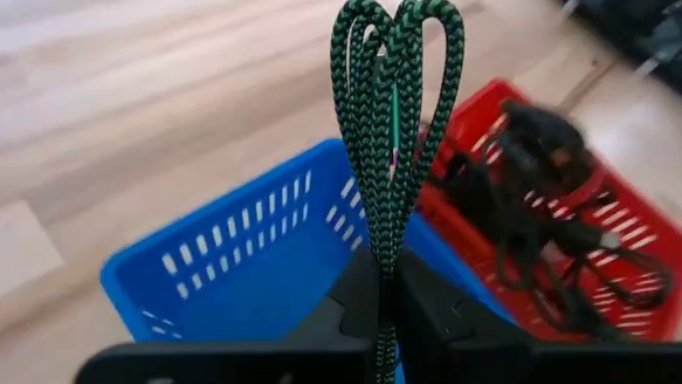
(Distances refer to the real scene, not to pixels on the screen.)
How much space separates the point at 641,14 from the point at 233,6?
0.417 meters

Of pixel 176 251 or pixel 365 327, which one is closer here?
pixel 365 327

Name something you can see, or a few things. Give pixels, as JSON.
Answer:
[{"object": "bundled green braided cable", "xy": [394, 129]}]

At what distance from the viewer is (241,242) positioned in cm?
17.8

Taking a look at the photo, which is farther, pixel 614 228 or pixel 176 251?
pixel 614 228

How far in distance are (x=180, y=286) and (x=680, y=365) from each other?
167 millimetres

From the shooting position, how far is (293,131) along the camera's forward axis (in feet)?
0.822

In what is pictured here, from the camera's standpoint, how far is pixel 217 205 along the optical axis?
149 millimetres

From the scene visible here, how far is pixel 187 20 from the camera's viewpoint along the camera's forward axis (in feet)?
0.912

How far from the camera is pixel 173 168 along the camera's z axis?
0.217 m

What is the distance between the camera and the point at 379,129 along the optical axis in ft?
0.303

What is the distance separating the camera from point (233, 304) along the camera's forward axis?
18.4 centimetres

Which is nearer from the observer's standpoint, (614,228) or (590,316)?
(590,316)

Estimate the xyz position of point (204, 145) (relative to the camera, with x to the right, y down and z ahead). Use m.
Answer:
(-0.082, -0.028, 0.229)

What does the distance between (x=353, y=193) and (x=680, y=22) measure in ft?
1.505

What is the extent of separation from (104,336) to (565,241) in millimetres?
229

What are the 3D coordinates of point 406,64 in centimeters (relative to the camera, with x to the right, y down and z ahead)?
(1.6, -3.0, 9.0)

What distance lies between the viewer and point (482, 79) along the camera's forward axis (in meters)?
0.330
